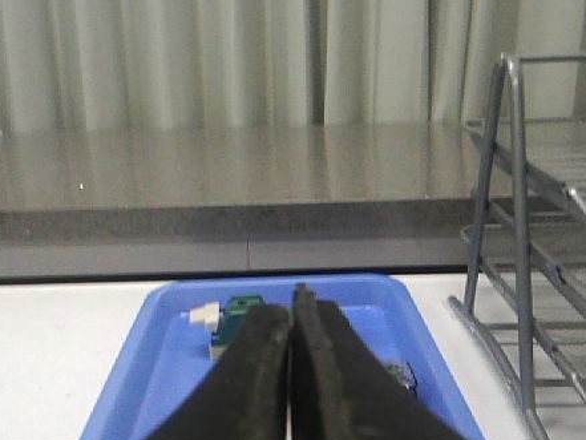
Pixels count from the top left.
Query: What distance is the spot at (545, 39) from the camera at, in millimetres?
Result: 1154 millimeters
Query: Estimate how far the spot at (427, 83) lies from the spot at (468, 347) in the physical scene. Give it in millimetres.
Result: 662 millimeters
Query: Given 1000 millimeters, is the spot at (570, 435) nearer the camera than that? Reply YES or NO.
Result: YES
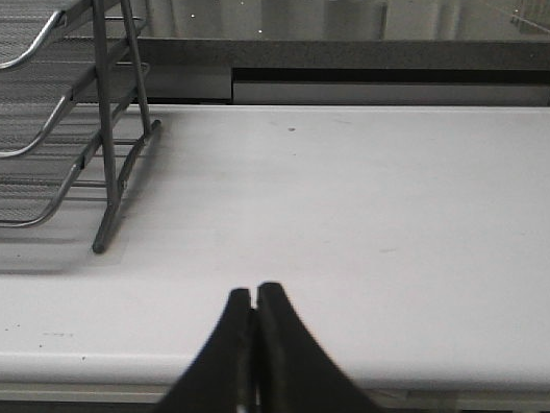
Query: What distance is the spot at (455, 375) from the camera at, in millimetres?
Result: 336 millimeters
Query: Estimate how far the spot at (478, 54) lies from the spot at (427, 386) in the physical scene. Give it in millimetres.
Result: 506 millimeters
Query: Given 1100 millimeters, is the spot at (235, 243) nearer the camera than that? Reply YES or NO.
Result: YES
